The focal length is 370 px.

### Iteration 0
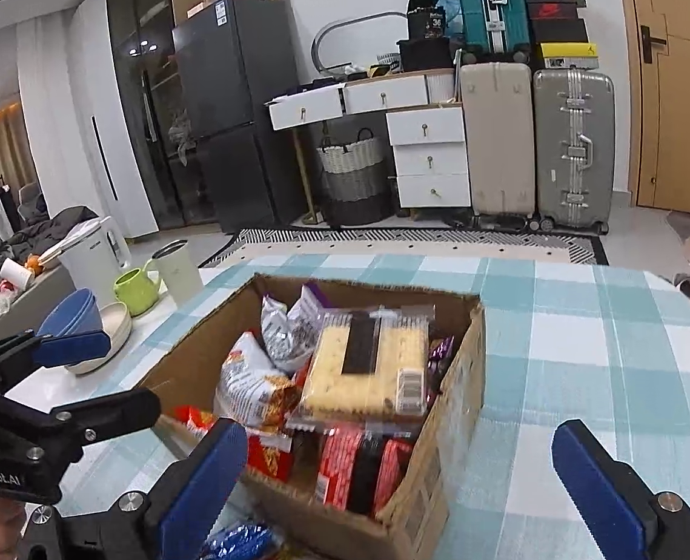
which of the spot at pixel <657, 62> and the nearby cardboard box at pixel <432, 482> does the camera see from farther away the spot at pixel <657, 62>
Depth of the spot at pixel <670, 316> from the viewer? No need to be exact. 31 centimeters

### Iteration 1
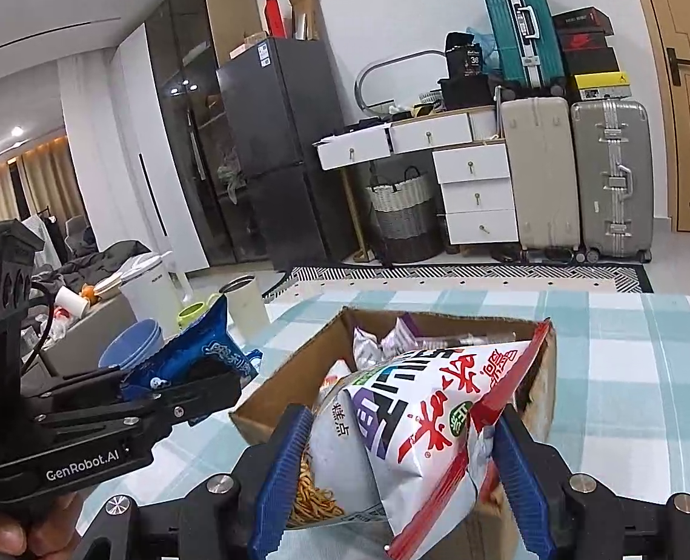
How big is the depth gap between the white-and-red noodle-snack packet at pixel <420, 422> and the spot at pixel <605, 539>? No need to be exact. 5 centimeters
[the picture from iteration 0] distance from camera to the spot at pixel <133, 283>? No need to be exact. 83 centimeters
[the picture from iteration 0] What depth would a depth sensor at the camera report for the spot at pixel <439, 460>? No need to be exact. 16 centimeters
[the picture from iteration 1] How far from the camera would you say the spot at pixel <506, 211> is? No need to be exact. 178 centimeters
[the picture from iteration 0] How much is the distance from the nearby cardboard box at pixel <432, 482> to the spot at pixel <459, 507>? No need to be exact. 9 centimeters
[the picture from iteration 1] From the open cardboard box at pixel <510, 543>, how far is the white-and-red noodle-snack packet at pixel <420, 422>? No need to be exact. 14 centimeters
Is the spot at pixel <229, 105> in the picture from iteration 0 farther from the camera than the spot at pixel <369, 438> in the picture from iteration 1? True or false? true
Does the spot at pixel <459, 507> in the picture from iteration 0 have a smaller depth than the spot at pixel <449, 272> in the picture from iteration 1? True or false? true
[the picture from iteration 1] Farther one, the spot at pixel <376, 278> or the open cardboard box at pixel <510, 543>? the spot at pixel <376, 278>
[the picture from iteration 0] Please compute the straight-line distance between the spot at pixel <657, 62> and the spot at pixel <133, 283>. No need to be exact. 259 centimeters
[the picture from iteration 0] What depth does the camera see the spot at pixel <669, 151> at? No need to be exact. 146 centimeters
